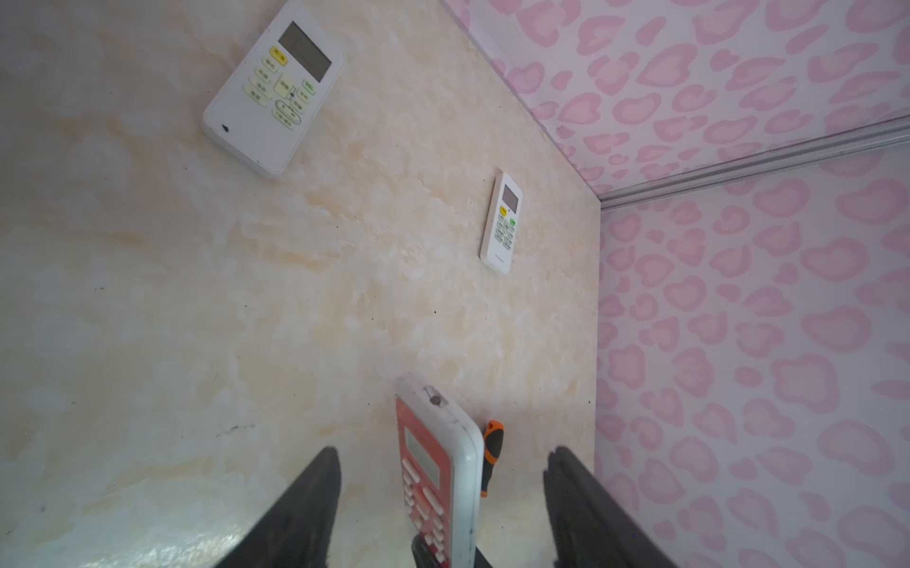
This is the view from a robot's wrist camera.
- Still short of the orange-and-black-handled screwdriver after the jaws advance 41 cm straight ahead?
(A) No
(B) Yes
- (A) No
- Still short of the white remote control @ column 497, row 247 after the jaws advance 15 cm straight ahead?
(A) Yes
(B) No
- (A) Yes
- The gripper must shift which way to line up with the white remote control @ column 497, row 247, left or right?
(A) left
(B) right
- (B) right
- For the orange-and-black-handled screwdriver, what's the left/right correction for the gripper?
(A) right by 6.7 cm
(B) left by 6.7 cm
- (A) right by 6.7 cm
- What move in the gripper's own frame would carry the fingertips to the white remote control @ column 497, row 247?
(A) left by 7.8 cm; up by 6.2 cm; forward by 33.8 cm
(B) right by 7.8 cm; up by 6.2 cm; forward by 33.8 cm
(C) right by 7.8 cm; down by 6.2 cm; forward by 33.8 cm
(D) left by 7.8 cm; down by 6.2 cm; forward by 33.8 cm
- (C) right by 7.8 cm; down by 6.2 cm; forward by 33.8 cm
